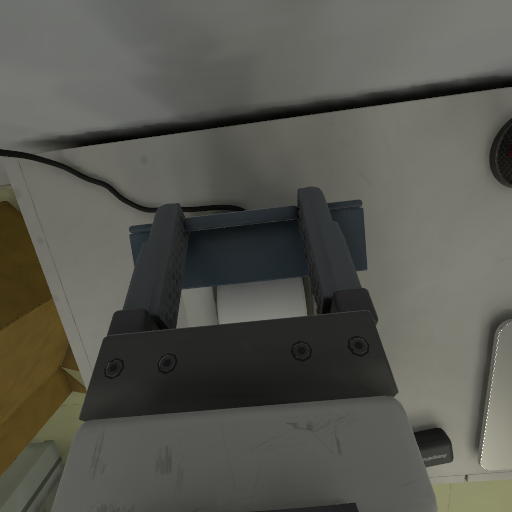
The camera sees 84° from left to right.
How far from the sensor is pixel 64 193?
1.062ft

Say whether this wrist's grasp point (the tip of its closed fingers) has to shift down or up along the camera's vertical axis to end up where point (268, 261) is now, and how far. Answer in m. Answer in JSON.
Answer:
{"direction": "down", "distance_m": 0.024}

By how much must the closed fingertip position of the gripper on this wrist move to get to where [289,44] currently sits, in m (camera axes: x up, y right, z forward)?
(0.096, 0.025, 0.028)

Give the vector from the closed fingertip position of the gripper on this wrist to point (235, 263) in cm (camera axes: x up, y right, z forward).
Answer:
(-2.5, -0.3, 1.2)

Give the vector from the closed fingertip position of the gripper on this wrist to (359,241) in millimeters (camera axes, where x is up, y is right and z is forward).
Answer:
(-14, 57, 9)

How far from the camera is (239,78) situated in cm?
20.3

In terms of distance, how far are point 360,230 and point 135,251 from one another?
0.11m

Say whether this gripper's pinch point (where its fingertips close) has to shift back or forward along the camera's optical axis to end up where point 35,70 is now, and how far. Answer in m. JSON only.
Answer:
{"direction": "forward", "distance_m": 0.019}

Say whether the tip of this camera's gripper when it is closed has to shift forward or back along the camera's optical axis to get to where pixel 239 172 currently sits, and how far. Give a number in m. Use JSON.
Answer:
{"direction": "forward", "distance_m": 0.185}

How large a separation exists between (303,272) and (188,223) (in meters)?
0.06

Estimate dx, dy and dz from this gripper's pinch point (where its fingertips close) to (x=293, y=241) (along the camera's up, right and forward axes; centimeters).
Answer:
(-1.4, 2.5, 1.0)

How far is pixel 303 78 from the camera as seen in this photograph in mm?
223

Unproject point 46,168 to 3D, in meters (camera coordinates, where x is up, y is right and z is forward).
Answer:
(0.098, -0.234, 0.316)

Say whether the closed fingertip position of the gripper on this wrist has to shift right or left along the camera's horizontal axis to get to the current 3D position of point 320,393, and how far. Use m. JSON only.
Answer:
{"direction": "right", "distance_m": 0.020}

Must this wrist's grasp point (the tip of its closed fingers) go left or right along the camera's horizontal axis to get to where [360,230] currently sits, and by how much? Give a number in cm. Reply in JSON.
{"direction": "right", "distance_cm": 5.7}

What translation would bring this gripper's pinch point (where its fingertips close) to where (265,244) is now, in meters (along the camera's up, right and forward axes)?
(-0.015, 0.012, 0.011)

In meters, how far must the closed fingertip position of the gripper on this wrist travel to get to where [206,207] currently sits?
0.20

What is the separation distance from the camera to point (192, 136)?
0.30m

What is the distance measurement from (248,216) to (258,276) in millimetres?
35

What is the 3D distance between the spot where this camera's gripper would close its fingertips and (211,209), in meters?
0.20
